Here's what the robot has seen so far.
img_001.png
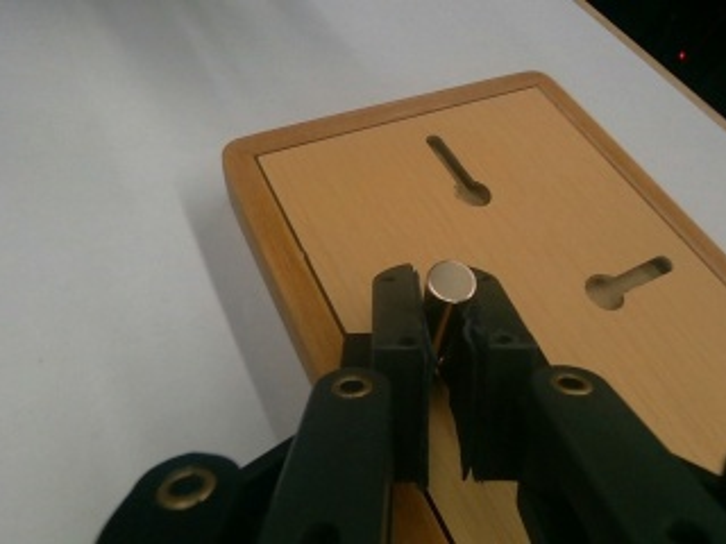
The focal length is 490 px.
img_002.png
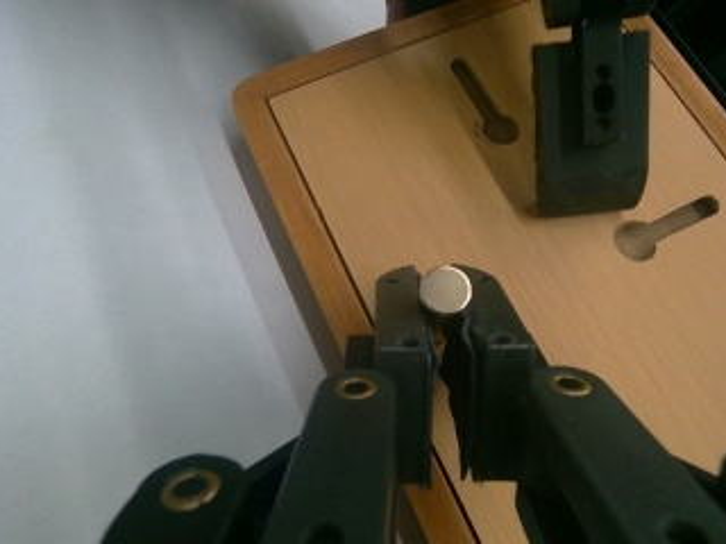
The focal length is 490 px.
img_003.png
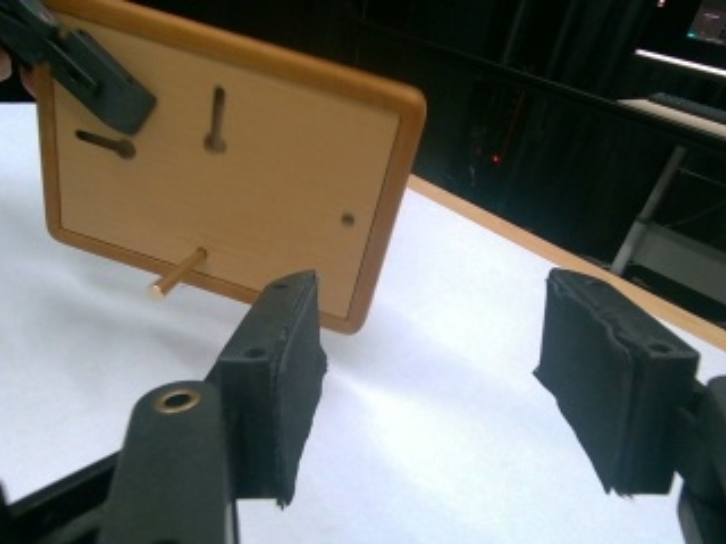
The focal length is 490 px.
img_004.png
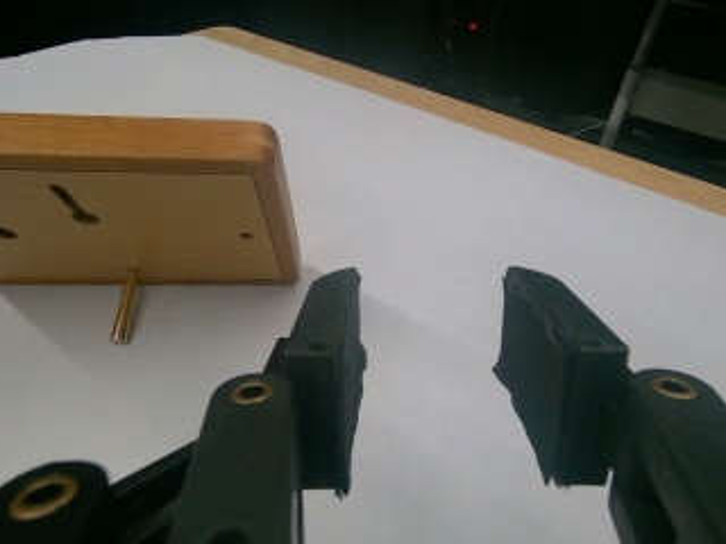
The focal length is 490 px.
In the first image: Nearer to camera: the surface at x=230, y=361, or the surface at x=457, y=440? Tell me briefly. Should be the surface at x=457, y=440.
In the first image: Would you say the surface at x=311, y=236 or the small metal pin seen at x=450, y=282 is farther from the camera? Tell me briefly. I'd go with the surface at x=311, y=236.
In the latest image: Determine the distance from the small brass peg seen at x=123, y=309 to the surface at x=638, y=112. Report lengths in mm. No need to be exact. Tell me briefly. Approximately 1683 millimeters.
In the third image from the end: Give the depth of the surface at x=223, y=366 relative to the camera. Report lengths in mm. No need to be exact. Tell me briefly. Somewhere near 110 millimeters.
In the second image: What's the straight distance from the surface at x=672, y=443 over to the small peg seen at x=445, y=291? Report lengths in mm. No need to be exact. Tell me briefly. That's roughly 52 millimeters.
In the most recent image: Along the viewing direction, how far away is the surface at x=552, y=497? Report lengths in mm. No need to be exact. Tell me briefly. Maybe 202 millimeters.
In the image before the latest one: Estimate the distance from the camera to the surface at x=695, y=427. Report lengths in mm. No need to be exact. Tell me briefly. Around 64 millimeters.
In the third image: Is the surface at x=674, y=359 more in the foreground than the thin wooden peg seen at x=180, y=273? Yes.
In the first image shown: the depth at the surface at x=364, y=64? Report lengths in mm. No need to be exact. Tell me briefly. Roughly 232 millimeters.
